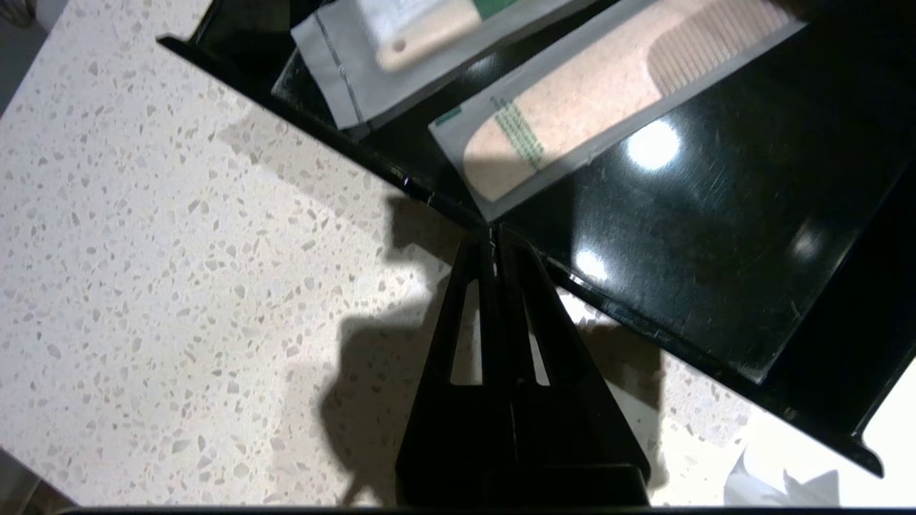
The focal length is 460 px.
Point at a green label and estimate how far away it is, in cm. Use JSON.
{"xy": [510, 120], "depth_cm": 15.0}
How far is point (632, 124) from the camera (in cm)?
14.8
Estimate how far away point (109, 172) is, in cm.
18.7
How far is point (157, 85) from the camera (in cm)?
18.6
